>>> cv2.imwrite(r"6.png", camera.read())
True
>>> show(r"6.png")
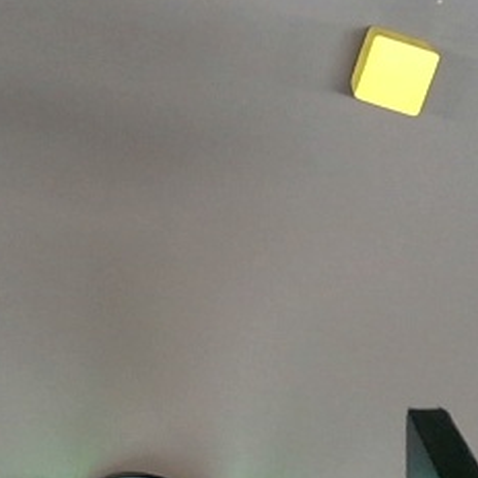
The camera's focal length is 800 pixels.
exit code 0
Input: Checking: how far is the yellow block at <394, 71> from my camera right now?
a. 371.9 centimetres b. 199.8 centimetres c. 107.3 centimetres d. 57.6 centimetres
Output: d.
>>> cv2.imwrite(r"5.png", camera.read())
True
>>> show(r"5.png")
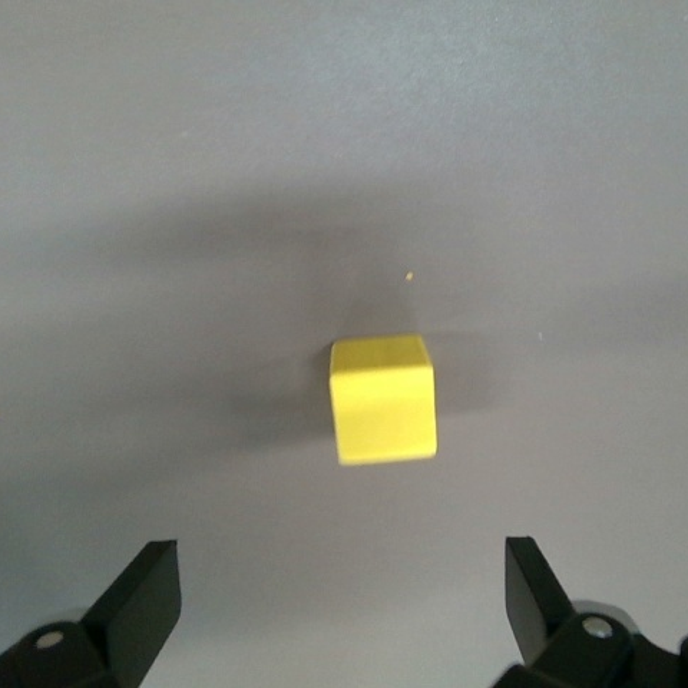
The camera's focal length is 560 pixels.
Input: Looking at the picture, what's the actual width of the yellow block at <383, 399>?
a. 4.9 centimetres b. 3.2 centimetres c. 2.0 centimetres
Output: a.
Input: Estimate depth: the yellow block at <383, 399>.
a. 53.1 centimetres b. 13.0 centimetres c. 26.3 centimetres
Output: c.
